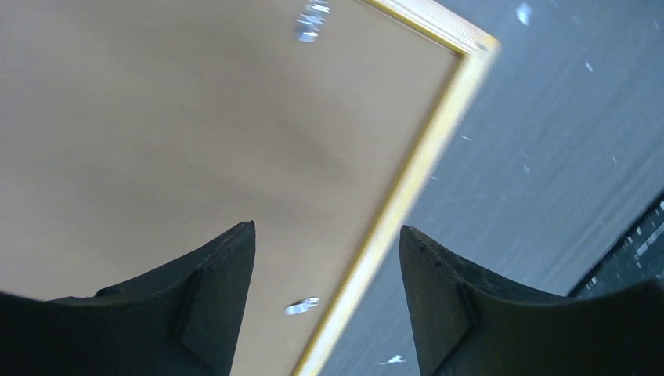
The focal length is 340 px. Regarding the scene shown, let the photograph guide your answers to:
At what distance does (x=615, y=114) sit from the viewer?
242mm

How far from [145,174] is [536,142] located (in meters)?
0.265

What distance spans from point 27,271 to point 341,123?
22.7cm

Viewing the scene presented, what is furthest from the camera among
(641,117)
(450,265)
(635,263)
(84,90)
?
(635,263)

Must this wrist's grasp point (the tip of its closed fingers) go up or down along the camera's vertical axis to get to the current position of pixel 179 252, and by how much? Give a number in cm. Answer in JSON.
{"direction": "down", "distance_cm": 2.4}

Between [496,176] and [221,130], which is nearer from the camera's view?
[221,130]

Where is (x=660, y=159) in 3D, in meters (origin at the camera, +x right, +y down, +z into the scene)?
(0.255, -0.024, 0.260)

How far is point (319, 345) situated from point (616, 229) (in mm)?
262

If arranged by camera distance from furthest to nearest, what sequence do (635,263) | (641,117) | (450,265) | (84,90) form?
(635,263) > (641,117) > (84,90) > (450,265)

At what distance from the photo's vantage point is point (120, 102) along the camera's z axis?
0.630 feet

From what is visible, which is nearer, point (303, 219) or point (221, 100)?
point (221, 100)

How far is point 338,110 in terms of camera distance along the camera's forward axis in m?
0.209

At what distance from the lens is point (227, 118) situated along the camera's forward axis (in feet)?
0.664

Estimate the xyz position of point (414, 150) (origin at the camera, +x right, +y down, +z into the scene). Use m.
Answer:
(0.055, -0.027, 0.225)

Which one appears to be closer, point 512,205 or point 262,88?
point 262,88

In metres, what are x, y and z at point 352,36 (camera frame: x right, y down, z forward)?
(0.012, -0.090, 0.197)

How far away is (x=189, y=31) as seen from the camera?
0.185m

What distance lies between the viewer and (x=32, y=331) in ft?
0.142

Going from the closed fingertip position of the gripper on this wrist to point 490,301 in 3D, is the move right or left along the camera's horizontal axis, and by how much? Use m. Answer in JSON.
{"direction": "right", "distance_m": 0.033}

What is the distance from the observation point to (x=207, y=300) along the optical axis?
95mm

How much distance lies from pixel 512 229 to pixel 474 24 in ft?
0.507

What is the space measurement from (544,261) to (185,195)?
0.284 m

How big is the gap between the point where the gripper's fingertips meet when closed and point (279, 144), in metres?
0.083

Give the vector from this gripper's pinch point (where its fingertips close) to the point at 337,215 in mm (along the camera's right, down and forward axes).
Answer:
(7, -1, 85)

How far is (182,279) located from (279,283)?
170 mm

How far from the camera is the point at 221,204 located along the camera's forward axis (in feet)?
0.723

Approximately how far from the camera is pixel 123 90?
19.0 cm
